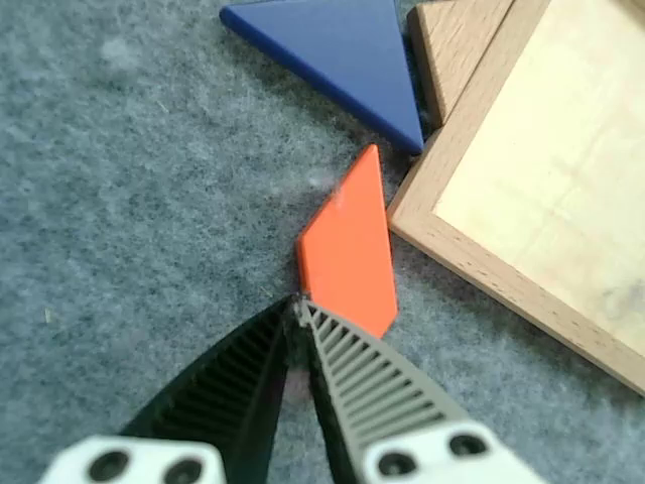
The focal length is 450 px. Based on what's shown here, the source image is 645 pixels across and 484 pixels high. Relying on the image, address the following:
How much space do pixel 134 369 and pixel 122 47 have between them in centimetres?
8.2

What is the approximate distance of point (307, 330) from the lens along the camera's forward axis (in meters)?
0.109

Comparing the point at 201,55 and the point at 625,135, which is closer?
the point at 201,55

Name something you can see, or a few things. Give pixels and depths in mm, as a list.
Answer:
- orange parallelogram (348, 252): 121 mm
- dark blue triangle (338, 59): 119 mm

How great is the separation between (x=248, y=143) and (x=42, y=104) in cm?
5.0

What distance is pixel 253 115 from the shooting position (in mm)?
123

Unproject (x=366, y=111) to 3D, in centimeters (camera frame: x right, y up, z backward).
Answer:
(1.2, 3.5, -12.2)

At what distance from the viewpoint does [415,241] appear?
12.6cm

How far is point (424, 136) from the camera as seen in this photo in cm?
13.2

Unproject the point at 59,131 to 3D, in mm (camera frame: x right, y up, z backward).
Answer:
(-64, 27, -111)

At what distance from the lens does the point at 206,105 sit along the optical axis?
120 mm

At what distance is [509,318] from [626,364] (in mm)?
40

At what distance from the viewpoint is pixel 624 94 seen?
14.4cm

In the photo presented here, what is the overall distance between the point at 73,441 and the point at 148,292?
1.65 inches

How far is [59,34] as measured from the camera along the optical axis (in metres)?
0.110

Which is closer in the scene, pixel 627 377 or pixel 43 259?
pixel 43 259

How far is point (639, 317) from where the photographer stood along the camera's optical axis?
15.2 cm

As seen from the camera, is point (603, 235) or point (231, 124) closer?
point (231, 124)
